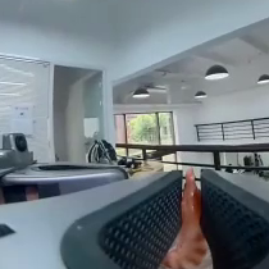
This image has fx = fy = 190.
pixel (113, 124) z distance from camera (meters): 3.27
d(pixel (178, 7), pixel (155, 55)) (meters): 0.68
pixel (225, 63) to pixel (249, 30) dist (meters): 4.50
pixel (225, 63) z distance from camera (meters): 5.23
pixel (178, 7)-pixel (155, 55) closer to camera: pixel (178, 7)
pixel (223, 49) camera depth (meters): 4.43
